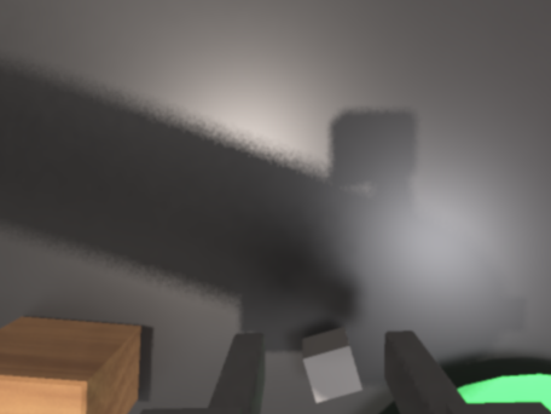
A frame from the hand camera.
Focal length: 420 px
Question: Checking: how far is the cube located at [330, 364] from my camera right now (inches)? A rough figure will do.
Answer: ~7 inches

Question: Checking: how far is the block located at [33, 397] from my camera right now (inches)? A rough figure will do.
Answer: ~6 inches

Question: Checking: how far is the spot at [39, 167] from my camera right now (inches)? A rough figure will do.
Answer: ~7 inches

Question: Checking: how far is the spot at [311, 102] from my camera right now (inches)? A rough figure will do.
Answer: ~7 inches

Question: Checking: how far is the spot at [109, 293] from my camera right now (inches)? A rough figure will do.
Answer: ~8 inches

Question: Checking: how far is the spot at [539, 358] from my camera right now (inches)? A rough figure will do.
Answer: ~7 inches

